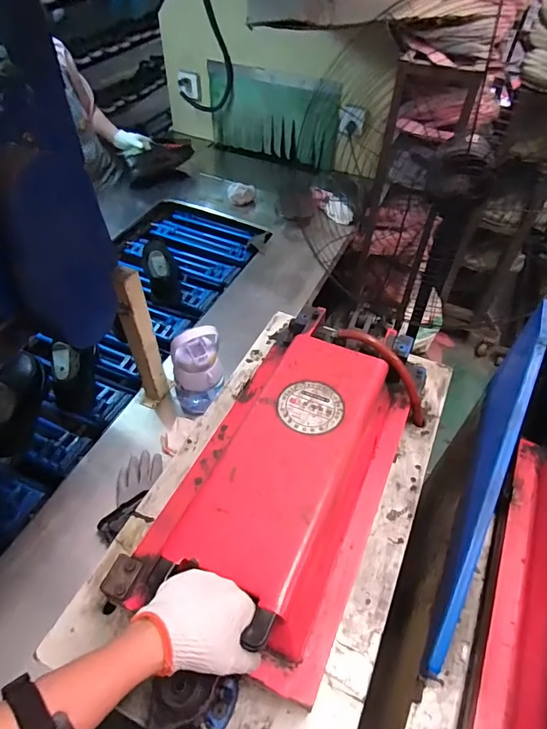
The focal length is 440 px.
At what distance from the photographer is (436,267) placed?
74.75 inches

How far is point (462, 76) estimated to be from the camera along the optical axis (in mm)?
1154

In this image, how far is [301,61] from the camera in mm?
1635

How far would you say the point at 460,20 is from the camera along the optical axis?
1.28m

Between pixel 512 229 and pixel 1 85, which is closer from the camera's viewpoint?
pixel 1 85

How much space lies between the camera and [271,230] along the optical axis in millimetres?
1535

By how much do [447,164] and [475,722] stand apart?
1006 millimetres

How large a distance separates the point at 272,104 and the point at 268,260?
0.83 metres

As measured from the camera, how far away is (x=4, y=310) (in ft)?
1.96

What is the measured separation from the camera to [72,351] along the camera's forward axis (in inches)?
39.12

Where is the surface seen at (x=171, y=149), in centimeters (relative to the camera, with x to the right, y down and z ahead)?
(-37.8, -79.1, 164.9)

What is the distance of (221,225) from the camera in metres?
1.58

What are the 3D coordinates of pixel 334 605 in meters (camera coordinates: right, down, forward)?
(0.078, 0.308, 0.548)

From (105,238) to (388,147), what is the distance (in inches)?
41.58

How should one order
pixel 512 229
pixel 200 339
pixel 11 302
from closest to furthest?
pixel 11 302
pixel 200 339
pixel 512 229

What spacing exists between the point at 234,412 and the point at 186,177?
1.37 meters

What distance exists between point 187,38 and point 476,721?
7.016 ft

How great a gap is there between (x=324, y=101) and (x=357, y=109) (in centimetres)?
16.5

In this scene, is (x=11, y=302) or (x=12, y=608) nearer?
(x=11, y=302)

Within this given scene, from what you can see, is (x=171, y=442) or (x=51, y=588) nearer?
(x=51, y=588)

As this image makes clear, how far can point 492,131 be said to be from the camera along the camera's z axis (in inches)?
58.28

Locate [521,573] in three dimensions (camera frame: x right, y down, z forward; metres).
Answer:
(0.333, 0.282, 0.574)

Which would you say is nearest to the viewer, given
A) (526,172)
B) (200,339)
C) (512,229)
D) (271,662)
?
(271,662)
